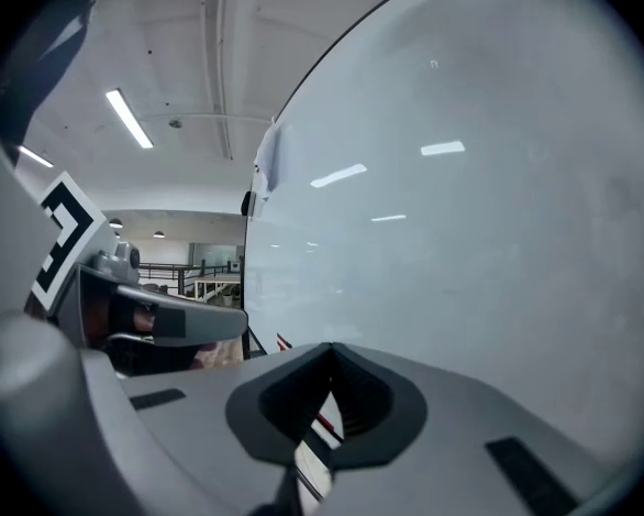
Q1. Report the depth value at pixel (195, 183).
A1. Looks like 113.9 inches.

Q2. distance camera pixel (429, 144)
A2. The camera is 4.7 inches from pixel (429, 144).

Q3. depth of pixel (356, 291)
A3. 7.4 inches from the camera.

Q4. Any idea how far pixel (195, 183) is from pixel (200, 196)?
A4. Estimated: 13.5 inches.

